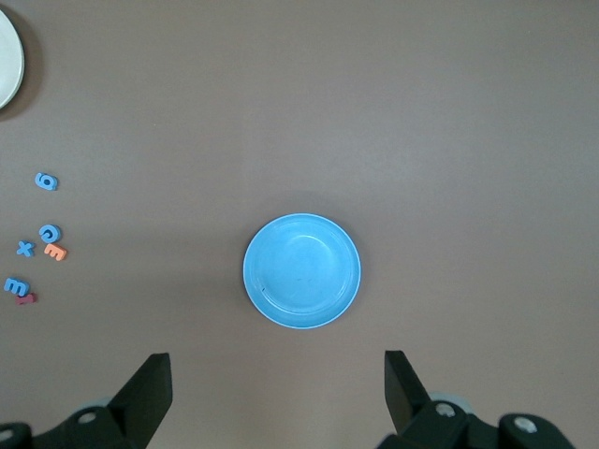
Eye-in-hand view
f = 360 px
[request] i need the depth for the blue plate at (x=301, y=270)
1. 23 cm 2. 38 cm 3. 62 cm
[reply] 3
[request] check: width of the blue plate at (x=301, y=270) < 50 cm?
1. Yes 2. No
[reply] 1
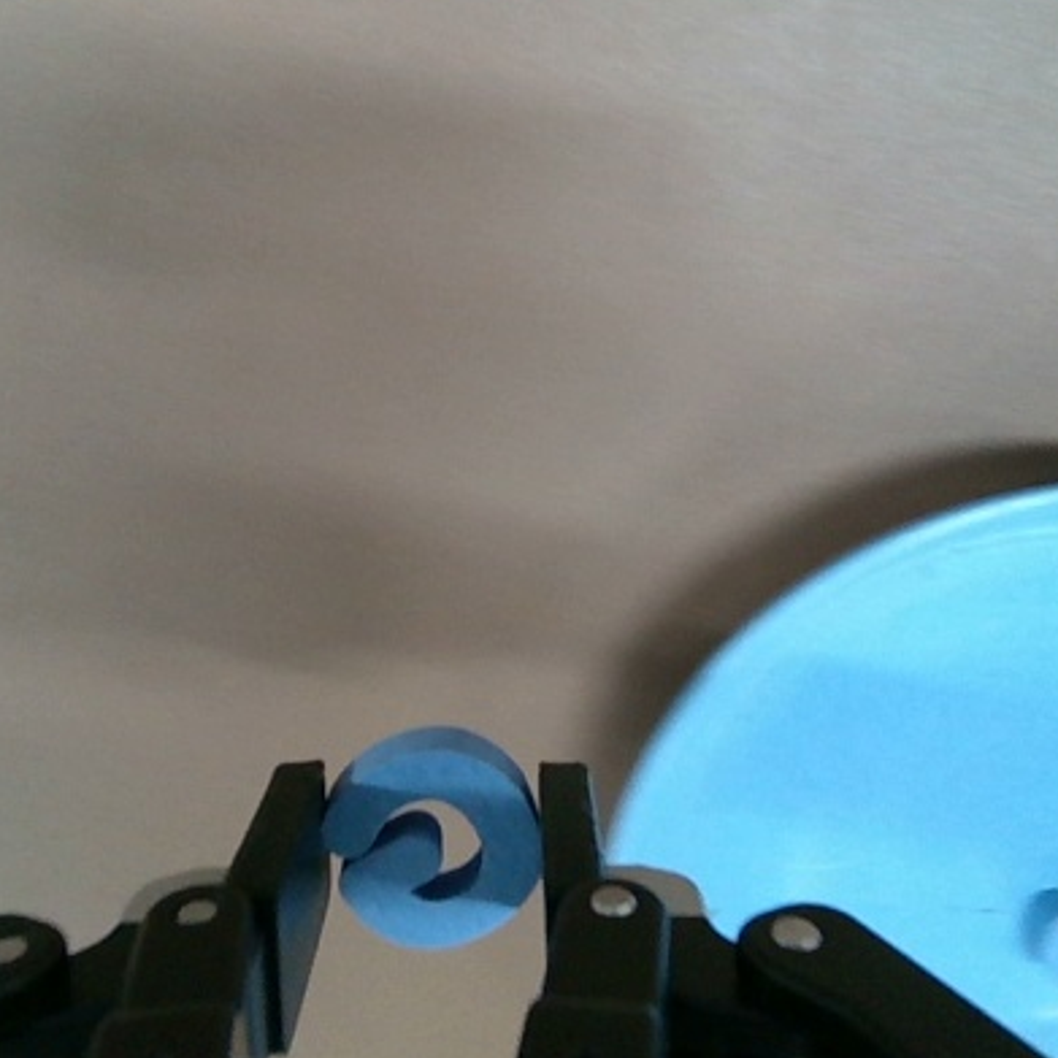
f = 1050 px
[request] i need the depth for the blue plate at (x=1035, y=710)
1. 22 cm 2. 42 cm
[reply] 1
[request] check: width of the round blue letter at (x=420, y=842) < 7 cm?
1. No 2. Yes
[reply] 2
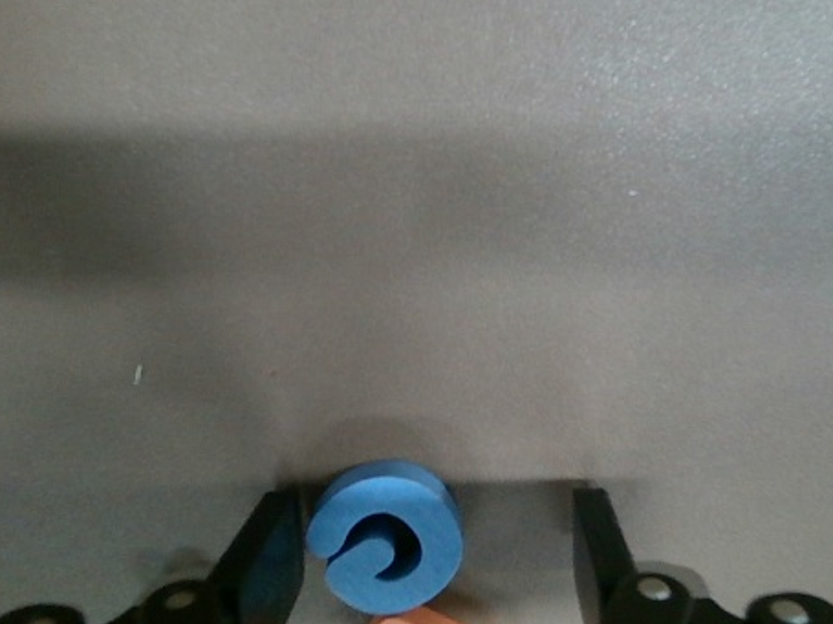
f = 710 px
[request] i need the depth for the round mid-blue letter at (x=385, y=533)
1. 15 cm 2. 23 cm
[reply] 1
